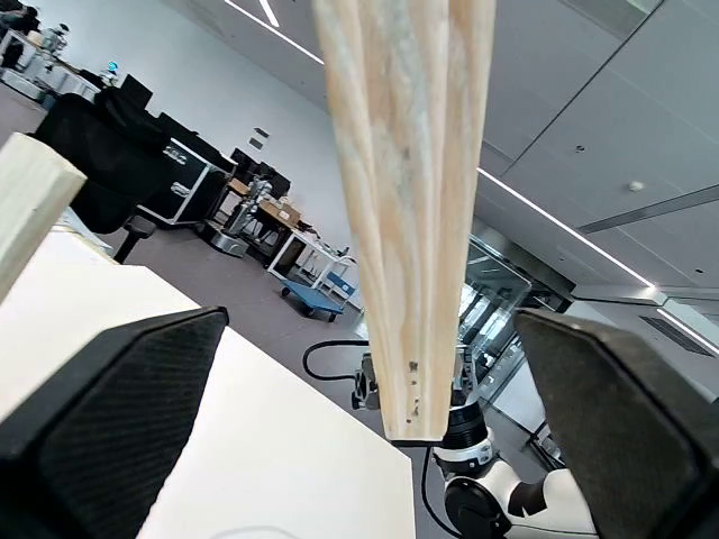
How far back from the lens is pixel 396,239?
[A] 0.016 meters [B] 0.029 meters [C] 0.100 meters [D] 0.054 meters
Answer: [C]
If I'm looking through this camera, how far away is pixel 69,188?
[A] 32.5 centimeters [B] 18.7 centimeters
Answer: [B]
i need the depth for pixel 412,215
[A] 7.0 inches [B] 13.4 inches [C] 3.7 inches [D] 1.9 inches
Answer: [C]
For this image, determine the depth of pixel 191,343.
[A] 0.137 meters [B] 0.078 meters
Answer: [B]
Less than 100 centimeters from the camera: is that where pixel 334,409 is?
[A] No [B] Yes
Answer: [B]
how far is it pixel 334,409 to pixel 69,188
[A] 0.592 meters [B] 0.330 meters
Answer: [A]
